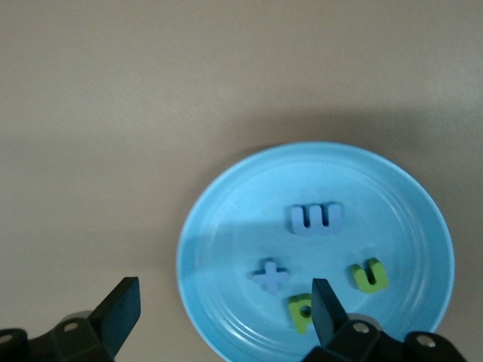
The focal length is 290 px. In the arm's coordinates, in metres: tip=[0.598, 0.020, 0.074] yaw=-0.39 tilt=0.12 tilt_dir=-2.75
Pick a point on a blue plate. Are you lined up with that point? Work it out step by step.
Blue plate: at (238, 228)
Spot straight below the gripper: (239, 244)
Gap right in the picture ≈ -0.001 m
Gap up in the picture ≈ 0.015 m
Picture right, in the arm's axes = (cos(yaw), sin(yaw)) = (cos(-0.39), sin(-0.39)) = (0.925, -0.380)
Picture up, in the arm's axes = (-sin(yaw), cos(yaw)) = (0.380, 0.925)
Move = gap right × picture right + gap up × picture up = -0.001 × (0.925, -0.380) + 0.015 × (0.380, 0.925) = (0.005, 0.014) m
Goal = tip + move = (0.598, 0.020) + (0.005, 0.014) = (0.603, 0.034) m
Distance to move = √(0.005² + 0.014²) = 0.015 m
Lined up (within 0.02 m)? 0.015 < 0.02, so yes
